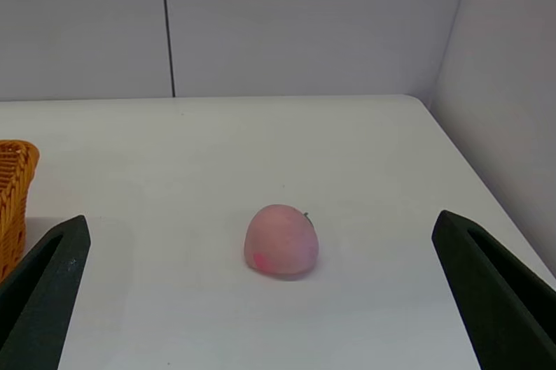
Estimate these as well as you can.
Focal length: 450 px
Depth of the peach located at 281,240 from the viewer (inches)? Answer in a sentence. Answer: The camera is separated from the peach located at 281,240 by 14.9 inches.
